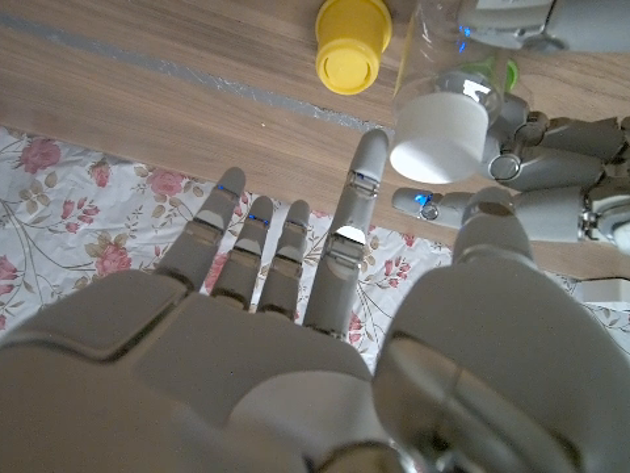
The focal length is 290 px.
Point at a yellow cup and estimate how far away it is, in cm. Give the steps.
Pixel: (355, 42)
Edges: (318, 47), (386, 47)
Apparent size = 386 − 318 = 68 px
Physical size ≈ 4.6 cm
Distance from the camera = focal length × physical size / apparent size = 290 × 4.6 / 68 = 19.6 cm
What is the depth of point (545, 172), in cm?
13.9
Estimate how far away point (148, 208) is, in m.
0.511
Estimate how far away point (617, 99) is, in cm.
22.4
